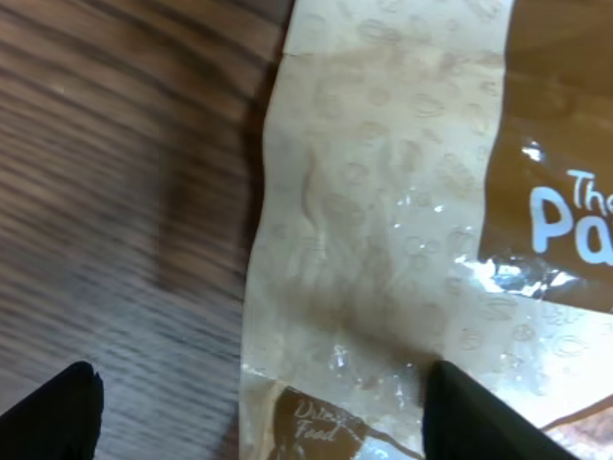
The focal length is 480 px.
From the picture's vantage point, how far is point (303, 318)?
0.343 feet

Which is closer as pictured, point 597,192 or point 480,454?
point 480,454

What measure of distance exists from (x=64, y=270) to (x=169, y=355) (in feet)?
0.112

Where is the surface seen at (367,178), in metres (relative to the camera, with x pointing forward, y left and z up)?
(0.093, -0.011, 0.010)

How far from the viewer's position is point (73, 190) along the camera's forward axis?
0.109m

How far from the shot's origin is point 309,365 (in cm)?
10.8

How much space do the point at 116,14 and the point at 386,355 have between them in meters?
0.092

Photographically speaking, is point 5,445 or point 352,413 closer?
point 5,445

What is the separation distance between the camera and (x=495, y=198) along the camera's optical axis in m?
0.093

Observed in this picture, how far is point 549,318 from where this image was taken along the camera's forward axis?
3.73 inches

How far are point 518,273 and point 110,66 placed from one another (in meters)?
0.094

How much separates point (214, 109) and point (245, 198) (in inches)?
0.85

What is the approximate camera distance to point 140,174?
109 millimetres

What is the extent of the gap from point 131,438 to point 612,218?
124mm

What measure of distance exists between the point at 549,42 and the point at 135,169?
0.304ft

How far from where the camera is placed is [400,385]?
102 millimetres

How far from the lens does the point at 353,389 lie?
106mm

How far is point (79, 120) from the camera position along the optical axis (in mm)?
105

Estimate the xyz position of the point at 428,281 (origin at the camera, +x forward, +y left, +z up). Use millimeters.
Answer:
(93, -22, -10)

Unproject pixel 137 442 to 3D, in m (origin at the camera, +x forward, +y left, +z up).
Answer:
(0.128, 0.046, -0.058)

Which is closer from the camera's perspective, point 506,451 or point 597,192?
point 506,451
